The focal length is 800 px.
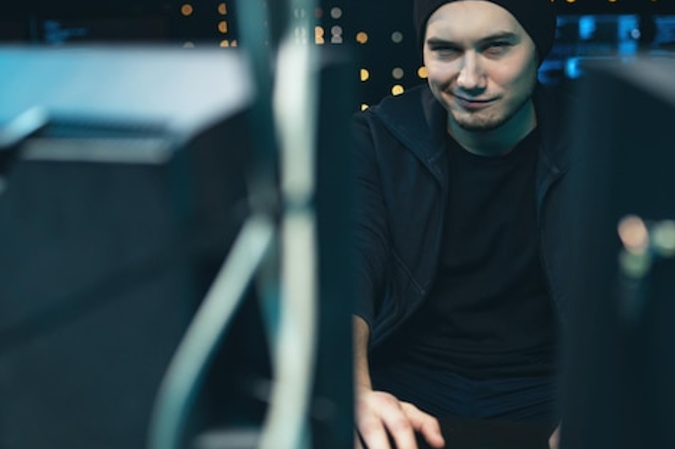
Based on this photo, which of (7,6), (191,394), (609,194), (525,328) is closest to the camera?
(191,394)

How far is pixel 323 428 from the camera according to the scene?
0.42 metres

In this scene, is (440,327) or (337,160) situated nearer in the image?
(337,160)

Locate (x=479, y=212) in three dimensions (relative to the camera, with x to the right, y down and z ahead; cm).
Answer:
(27, -2, 155)

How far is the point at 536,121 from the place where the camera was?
1592 millimetres

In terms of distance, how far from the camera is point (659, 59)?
418mm

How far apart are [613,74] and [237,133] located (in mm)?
191

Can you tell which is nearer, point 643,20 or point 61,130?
point 61,130

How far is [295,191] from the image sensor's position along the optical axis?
37cm

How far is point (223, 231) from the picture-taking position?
0.37 meters

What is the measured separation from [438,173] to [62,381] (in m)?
1.18

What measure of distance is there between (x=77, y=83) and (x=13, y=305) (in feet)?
0.40

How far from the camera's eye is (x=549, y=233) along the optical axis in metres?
1.48

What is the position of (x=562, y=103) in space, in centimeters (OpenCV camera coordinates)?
(45, -24, 161)

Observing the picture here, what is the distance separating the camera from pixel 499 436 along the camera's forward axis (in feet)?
2.77

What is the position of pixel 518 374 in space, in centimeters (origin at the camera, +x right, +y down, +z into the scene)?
(34, 28, 150)

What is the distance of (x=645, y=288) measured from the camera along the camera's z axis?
40 cm

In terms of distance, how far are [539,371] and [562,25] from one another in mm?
1126

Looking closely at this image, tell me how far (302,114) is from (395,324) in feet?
3.86

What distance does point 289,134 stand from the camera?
1.22ft

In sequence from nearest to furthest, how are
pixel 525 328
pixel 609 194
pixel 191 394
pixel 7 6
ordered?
pixel 191 394 → pixel 609 194 → pixel 525 328 → pixel 7 6

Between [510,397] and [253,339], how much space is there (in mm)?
1154
